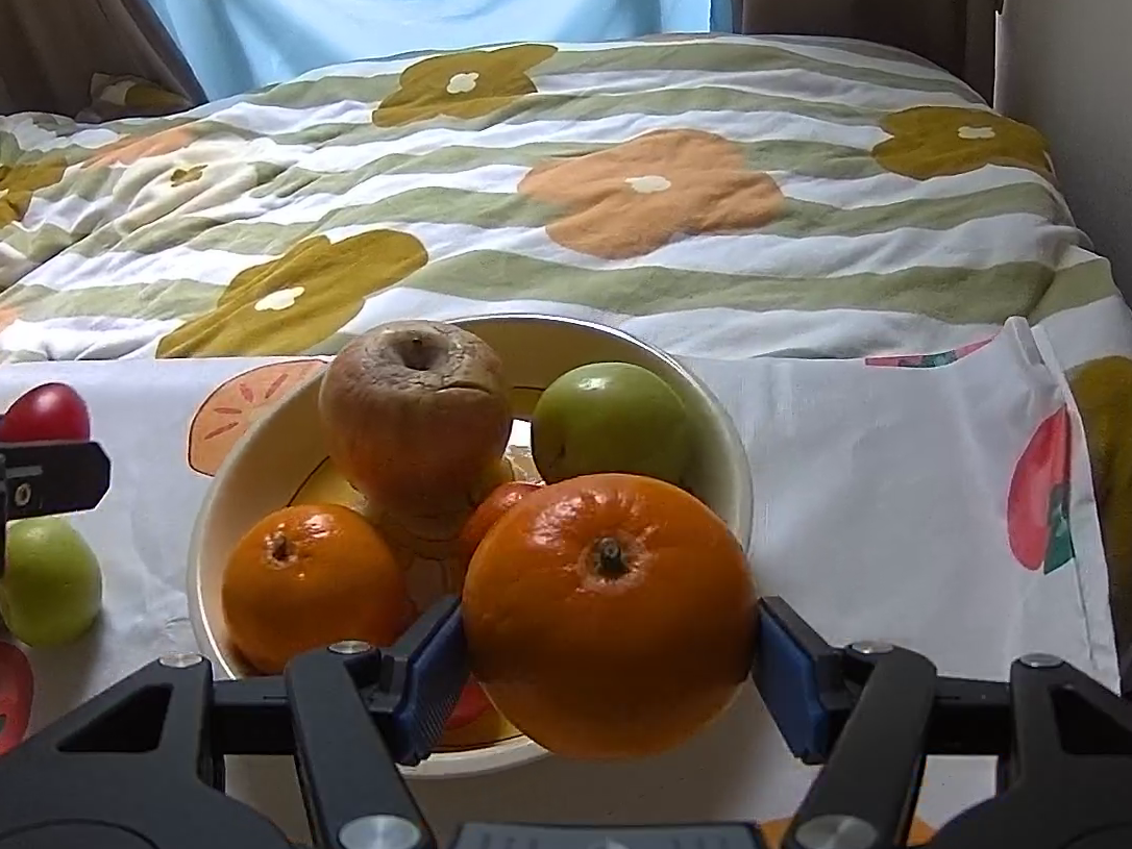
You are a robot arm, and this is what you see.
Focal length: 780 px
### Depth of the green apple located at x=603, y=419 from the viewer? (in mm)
257 mm

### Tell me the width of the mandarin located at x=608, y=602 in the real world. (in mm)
49 mm

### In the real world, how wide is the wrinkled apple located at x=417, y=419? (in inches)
2.5 in

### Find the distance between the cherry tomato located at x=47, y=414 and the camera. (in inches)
6.8 in

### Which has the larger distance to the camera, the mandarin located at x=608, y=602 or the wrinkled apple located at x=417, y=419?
the wrinkled apple

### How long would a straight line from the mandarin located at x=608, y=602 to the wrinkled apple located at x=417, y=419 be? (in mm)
149 mm

